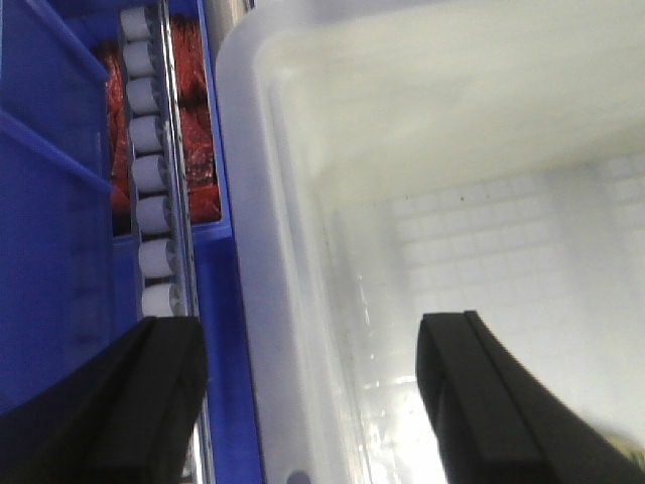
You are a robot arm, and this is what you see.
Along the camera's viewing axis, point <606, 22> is seven inches out.
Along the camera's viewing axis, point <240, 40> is seven inches out.
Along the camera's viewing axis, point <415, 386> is fourteen inches out.
